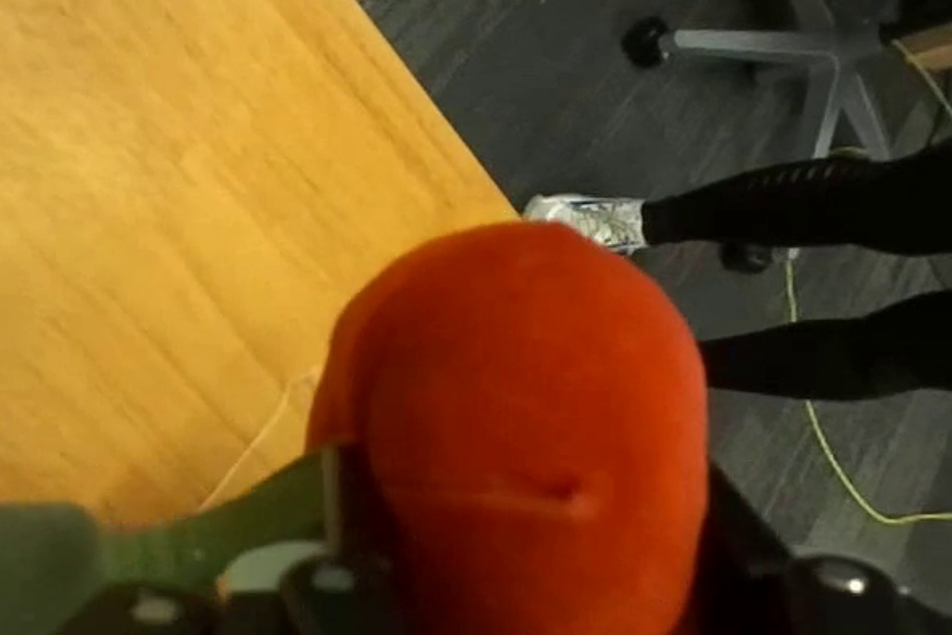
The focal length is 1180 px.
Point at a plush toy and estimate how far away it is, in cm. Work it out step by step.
Position in the image: (513, 370)
Opposite edges: (382, 493), (703, 507)
Span in pixels = √((703 − 382)² + (507 − 493)²) = 321 px
Real span ≈ 3.9 cm
Depth = focal length × real span / span in pixels = 1180 × 3.9 / 321 = 14.3 cm
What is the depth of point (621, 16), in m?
1.90
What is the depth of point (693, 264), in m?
1.95
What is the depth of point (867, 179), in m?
1.39
